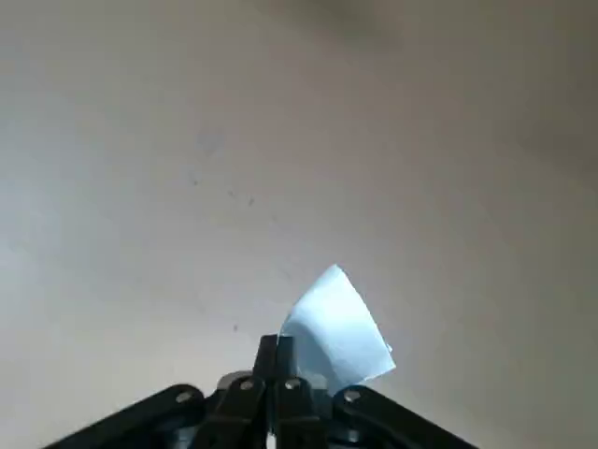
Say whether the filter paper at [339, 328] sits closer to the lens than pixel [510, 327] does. yep
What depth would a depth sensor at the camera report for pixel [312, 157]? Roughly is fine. roughly 34cm
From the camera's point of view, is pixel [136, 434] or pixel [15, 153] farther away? pixel [15, 153]
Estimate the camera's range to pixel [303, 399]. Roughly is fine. roughly 10cm
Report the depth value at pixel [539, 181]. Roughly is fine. roughly 35cm
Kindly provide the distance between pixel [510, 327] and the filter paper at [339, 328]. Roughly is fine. roughly 32cm
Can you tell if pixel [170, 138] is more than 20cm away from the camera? yep
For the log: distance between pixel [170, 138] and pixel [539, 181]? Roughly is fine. roughly 35cm
